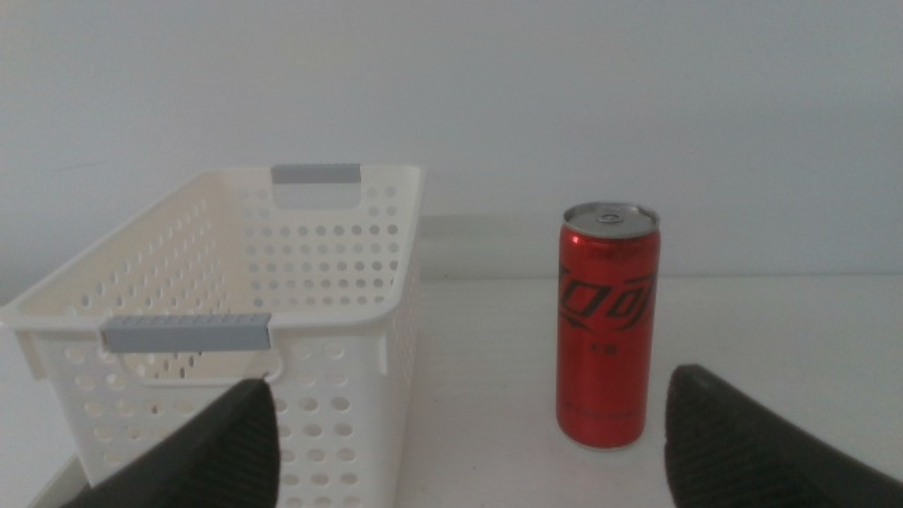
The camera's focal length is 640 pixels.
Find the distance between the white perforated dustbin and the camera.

About 54.8 centimetres.

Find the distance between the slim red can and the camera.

About 35.3 centimetres.

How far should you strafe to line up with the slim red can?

Right: 8.3 centimetres.

